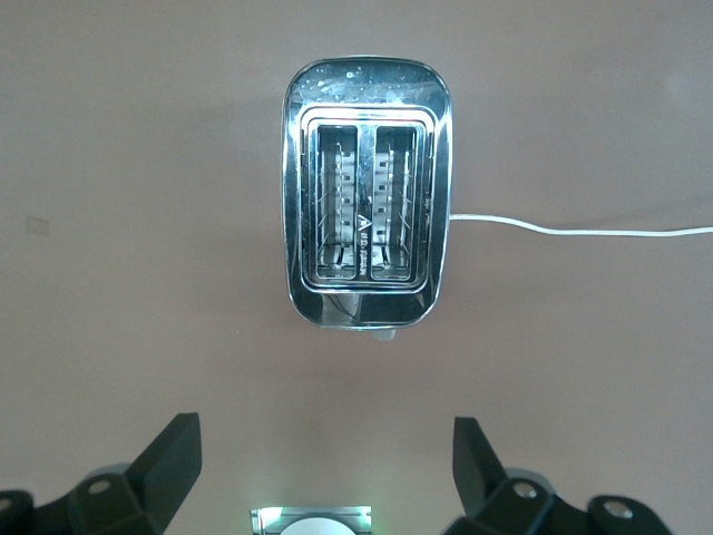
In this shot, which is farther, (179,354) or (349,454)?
(349,454)

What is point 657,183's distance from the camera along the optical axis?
56.7 cm

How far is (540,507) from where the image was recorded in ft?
0.321

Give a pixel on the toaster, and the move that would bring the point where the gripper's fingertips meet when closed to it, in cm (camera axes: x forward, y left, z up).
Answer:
[365, 240], offset (23.8, -1.7, 8.7)

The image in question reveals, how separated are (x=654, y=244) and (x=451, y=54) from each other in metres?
0.378

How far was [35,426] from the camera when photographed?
659 mm

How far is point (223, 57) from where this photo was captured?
0.529 m

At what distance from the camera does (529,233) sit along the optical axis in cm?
58.5

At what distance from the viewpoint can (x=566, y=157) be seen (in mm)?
559

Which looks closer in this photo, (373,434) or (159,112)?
(159,112)

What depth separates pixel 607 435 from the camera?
66.4 cm

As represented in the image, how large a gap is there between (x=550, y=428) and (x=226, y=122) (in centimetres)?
64.6

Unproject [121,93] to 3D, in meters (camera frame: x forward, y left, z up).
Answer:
(0.540, 0.300, 0.223)

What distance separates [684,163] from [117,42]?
739 millimetres

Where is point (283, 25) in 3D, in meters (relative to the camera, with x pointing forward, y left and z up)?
(0.520, 0.092, 0.297)

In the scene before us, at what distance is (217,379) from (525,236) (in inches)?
19.16

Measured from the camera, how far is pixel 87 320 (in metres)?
0.615

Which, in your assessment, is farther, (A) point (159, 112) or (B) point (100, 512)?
(A) point (159, 112)
